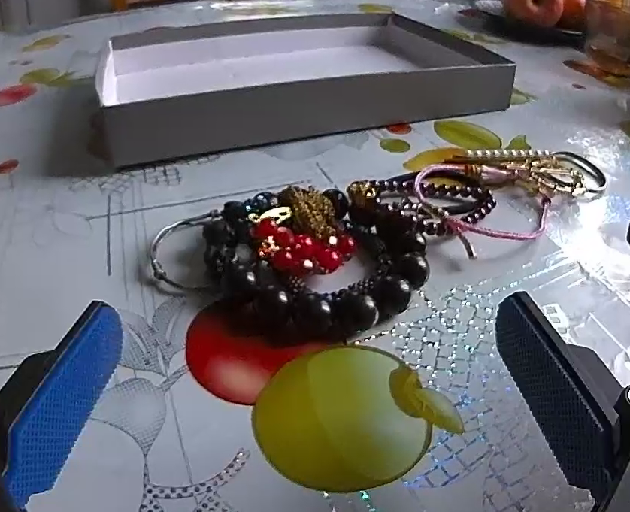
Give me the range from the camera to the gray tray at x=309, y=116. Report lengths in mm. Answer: About 265 millimetres.
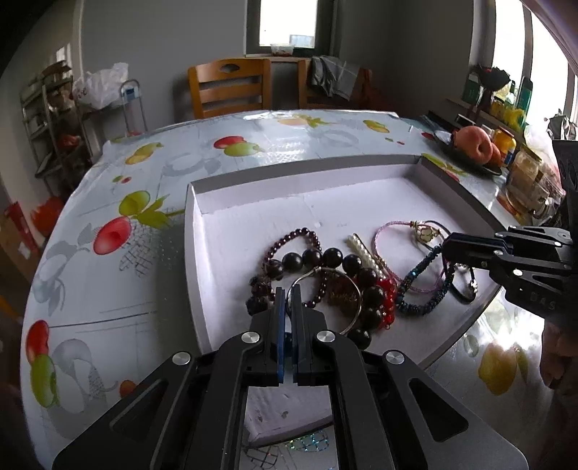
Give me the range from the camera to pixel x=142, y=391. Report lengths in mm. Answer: About 46 millimetres.
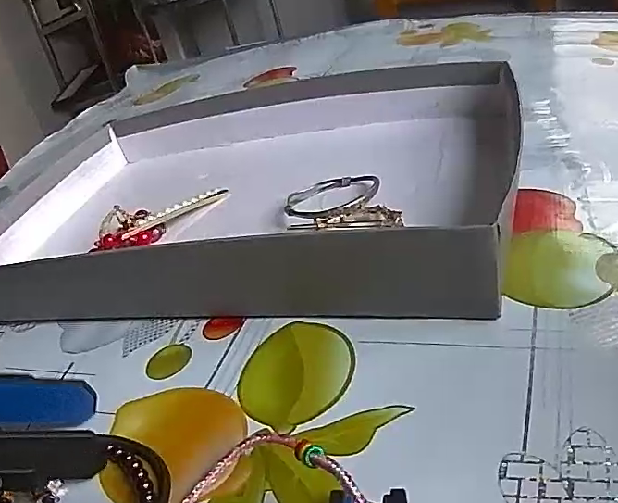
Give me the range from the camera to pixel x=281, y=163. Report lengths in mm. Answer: About 345 millimetres.
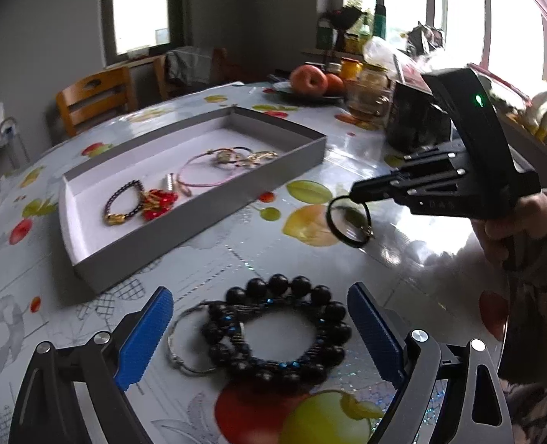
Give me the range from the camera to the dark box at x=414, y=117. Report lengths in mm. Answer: About 302 millimetres.
